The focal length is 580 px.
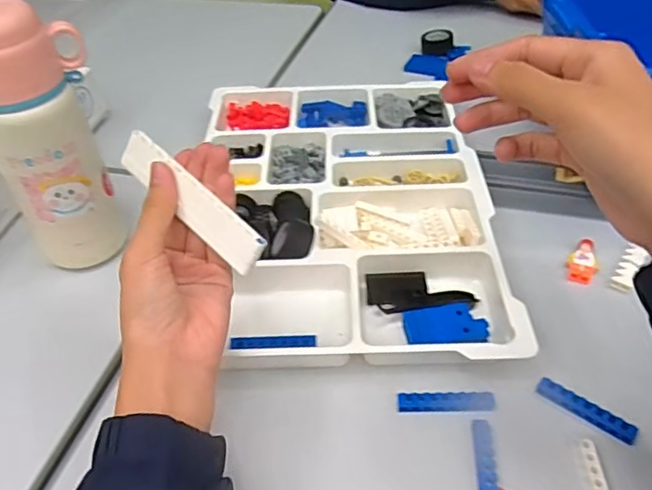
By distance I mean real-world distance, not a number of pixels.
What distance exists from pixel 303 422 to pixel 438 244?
0.184 m

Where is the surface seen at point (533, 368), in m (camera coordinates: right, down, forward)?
(0.145, 0.086, 0.406)

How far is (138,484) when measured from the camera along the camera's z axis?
27.2 centimetres

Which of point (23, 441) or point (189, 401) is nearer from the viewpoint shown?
point (189, 401)

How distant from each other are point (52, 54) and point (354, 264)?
263mm

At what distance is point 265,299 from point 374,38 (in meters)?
0.534

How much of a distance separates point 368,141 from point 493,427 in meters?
0.318

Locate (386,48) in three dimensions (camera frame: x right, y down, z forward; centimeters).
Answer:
(8.6, -27.8, 82.1)

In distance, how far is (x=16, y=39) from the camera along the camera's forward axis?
1.265ft

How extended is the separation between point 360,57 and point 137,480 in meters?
0.672

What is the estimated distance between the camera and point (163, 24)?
909 mm

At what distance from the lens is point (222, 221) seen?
336 mm

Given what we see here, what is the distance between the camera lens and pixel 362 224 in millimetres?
503

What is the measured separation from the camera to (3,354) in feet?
1.515

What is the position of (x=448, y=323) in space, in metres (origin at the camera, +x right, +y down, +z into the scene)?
(0.089, 0.057, 0.420)

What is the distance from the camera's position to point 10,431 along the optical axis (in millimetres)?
453

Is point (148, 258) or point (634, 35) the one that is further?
point (634, 35)

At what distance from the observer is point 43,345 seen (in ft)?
1.574

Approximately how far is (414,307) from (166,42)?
2.107ft

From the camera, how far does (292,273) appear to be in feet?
1.581

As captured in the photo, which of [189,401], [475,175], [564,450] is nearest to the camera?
[189,401]

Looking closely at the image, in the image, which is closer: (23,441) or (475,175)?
(23,441)

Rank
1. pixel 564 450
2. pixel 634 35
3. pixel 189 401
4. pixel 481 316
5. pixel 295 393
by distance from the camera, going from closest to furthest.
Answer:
pixel 189 401 < pixel 564 450 < pixel 295 393 < pixel 481 316 < pixel 634 35
